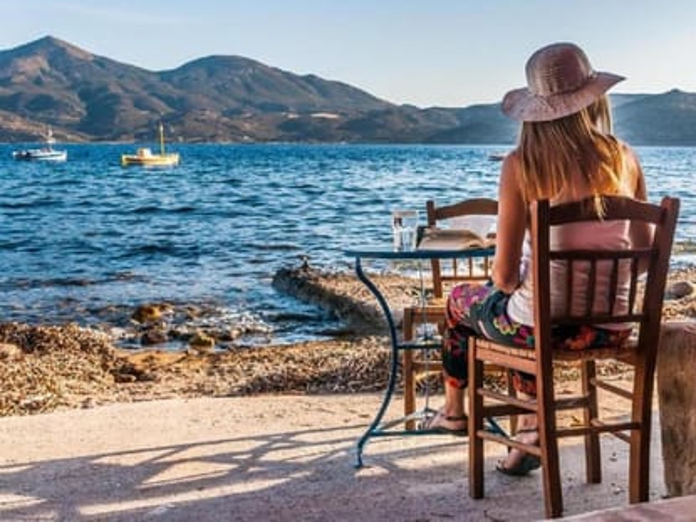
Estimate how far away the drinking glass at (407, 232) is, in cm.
376.4
